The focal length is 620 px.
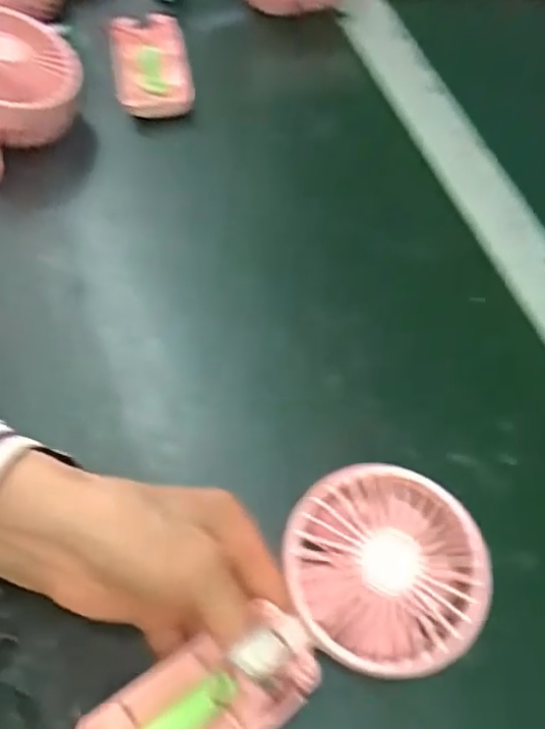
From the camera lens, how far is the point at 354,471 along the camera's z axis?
0.28 meters

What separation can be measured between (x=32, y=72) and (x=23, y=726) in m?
0.37

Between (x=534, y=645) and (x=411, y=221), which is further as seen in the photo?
(x=411, y=221)

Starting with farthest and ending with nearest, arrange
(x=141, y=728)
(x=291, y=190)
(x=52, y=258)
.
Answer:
1. (x=291, y=190)
2. (x=52, y=258)
3. (x=141, y=728)

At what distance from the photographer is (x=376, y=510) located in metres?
0.28

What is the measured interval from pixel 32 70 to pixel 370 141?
0.22 metres

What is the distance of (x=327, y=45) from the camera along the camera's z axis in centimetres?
49.5

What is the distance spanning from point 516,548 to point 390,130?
11.30 inches

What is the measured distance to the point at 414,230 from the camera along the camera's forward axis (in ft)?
1.37

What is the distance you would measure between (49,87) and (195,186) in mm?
110

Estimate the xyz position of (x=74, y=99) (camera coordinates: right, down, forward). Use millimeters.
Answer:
(-131, -174, 435)

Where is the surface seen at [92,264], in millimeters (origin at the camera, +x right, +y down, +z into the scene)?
(-116, -63, 410)

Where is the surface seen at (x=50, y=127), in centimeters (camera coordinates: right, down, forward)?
(-15.0, -15.8, 44.0)

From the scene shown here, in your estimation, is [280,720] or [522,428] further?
[522,428]

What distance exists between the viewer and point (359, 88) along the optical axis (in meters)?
0.47

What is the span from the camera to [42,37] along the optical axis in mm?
435

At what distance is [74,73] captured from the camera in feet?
1.42

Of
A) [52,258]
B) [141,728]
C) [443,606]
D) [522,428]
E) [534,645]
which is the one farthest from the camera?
[52,258]

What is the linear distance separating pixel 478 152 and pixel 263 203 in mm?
156

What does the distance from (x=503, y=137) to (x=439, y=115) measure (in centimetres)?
17.7

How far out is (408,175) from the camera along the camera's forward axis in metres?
0.43

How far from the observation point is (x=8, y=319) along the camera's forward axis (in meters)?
0.38

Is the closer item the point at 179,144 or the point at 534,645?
the point at 534,645
